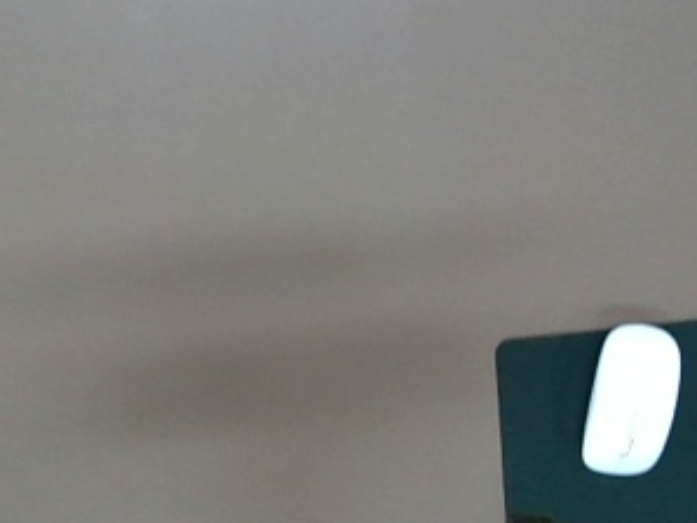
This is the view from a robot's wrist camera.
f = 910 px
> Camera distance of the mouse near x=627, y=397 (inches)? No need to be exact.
25 in
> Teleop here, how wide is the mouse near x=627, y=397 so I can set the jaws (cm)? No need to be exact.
6 cm
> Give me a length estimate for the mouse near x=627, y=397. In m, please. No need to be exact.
0.11 m
